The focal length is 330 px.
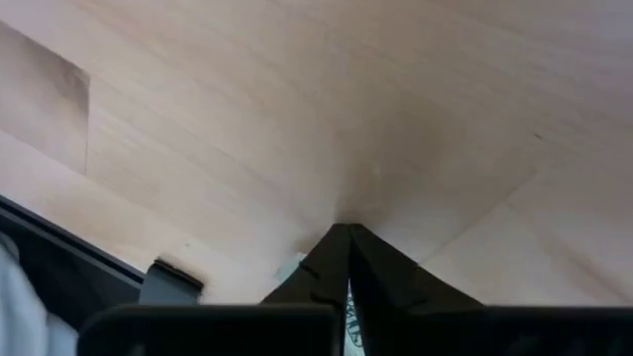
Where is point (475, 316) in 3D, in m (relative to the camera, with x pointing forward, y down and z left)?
(0.037, 0.016, -0.018)

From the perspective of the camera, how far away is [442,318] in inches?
1.76

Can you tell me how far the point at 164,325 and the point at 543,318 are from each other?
0.132ft

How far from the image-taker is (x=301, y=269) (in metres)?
0.072

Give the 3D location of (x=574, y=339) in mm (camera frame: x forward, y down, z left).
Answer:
(35, 17, -28)

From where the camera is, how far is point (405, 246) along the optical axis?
0.330 ft

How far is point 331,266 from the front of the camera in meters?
0.074

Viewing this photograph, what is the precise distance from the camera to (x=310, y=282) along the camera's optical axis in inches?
2.62

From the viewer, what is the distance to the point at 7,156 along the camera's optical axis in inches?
4.44

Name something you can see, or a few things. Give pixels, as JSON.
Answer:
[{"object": "black frame rail", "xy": [110, 265]}, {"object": "paper", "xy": [348, 320]}]

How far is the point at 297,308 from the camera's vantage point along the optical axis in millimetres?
35

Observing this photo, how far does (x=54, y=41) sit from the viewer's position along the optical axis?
0.284ft
